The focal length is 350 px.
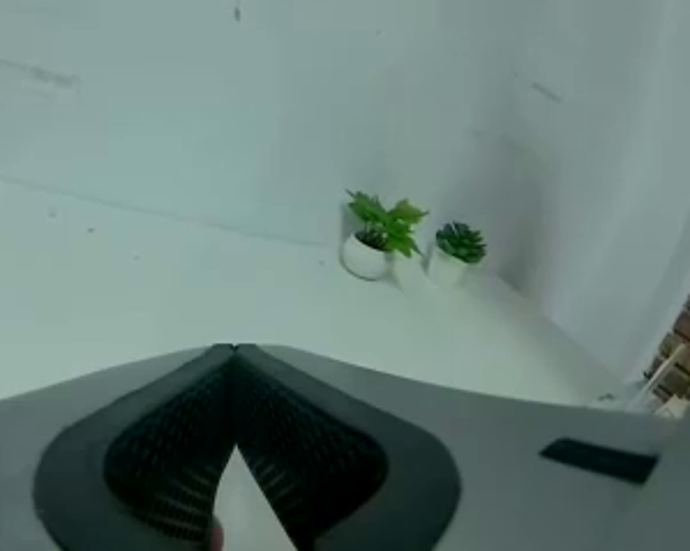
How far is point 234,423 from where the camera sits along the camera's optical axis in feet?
0.366

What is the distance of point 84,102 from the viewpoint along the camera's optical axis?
25.6 centimetres

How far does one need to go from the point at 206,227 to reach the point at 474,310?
13.71 inches

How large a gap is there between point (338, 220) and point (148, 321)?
27.3cm

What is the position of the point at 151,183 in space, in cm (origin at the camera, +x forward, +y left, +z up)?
(33.2, 21.0, 9.6)

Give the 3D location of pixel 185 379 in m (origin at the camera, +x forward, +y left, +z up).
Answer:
(0.090, 0.041, -0.030)

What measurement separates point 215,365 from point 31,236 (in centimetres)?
27.0

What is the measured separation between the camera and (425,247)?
52.1cm

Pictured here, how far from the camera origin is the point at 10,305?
0.557 ft

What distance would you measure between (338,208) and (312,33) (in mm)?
211

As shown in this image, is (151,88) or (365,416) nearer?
(365,416)

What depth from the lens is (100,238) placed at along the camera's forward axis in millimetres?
273

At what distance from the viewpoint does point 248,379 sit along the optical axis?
0.103m

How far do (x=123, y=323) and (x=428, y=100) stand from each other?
0.409m

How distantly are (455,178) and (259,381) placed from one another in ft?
1.478

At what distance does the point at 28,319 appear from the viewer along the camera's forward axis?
172mm

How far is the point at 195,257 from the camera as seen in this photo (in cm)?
32.2

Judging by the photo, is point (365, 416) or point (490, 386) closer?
point (365, 416)

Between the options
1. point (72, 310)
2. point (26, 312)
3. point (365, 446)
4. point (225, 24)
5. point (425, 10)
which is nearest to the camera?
point (365, 446)

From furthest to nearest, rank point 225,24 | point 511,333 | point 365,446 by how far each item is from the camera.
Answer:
1. point 511,333
2. point 225,24
3. point 365,446

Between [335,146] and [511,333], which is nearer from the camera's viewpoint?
[335,146]

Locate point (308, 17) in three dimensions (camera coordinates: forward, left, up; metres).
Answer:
(0.302, 0.022, 0.267)

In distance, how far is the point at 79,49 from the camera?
226mm
